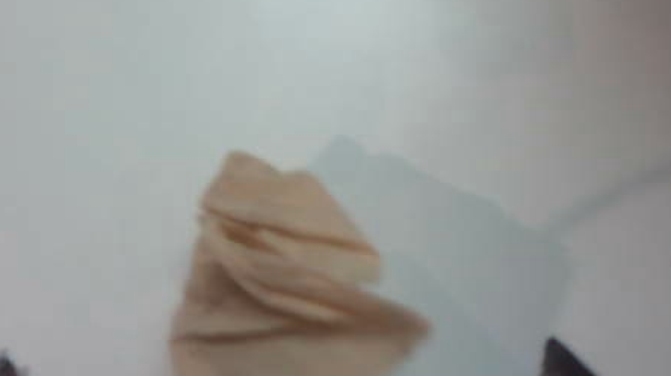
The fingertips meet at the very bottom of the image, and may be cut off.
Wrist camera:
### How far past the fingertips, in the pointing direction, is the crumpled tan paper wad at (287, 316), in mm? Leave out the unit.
30

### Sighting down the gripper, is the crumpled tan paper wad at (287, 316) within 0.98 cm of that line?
no

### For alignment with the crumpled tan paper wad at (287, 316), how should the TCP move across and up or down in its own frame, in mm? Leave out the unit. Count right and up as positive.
-2, -20

